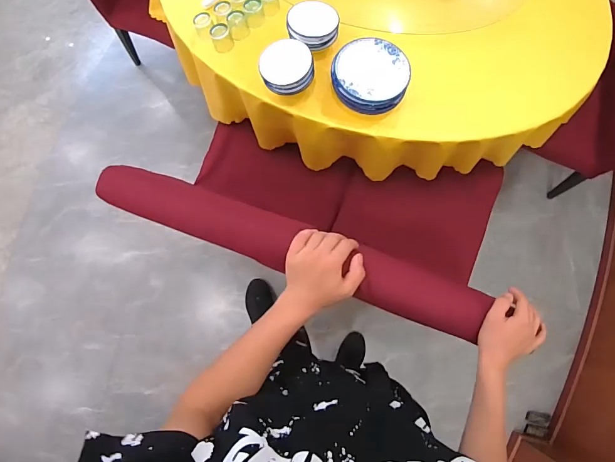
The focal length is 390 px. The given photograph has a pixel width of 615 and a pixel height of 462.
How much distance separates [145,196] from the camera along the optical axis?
63.4 cm

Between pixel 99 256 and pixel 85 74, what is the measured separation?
3.292 feet

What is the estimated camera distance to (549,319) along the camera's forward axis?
1435 mm

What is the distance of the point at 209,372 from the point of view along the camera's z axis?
0.48m

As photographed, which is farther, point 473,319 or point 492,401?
point 473,319

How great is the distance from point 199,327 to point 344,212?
2.704 ft

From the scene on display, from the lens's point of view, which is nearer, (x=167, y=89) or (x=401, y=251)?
(x=401, y=251)

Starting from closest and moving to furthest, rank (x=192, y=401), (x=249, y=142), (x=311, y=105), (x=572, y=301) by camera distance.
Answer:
(x=192, y=401) → (x=311, y=105) → (x=249, y=142) → (x=572, y=301)

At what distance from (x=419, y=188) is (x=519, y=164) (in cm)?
83.7

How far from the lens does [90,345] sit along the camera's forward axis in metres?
1.48

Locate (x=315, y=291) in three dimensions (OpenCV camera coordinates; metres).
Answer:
(0.010, 0.083, 0.531)

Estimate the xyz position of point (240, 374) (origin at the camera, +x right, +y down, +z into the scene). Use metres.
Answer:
(-0.089, 0.187, 0.476)

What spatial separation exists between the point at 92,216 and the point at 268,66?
1307 mm

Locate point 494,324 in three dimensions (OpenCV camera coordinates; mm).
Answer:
(270, 143, 512)

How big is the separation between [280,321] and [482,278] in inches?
49.41

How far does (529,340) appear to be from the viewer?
20.34 inches

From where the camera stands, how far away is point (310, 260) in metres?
0.54

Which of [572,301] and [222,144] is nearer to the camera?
[222,144]

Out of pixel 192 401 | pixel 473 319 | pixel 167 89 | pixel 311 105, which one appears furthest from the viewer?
pixel 167 89

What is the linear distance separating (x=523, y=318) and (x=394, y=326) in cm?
97.1

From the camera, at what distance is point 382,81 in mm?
748

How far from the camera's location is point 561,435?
1251mm

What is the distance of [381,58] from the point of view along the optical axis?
755mm
